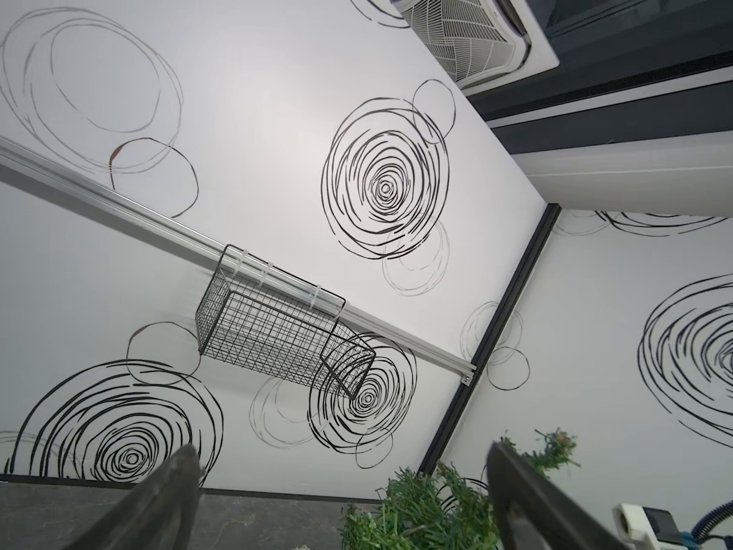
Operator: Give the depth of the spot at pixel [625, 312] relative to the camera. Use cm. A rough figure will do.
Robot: It's 76 centimeters away.
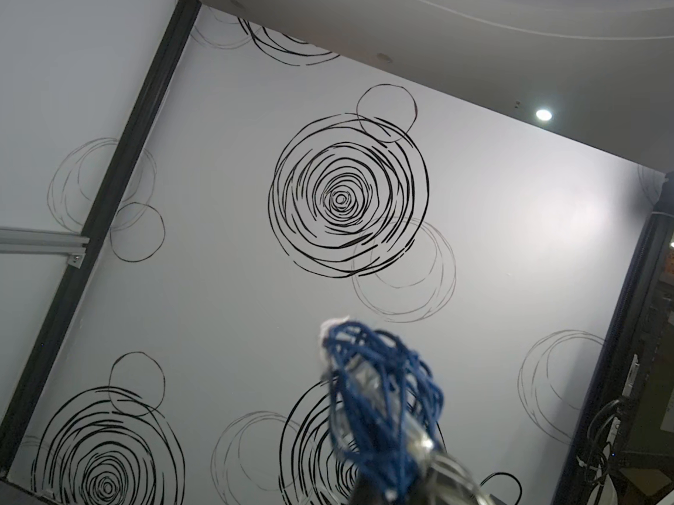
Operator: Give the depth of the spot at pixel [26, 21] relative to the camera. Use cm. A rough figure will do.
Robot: It's 64 centimeters away.
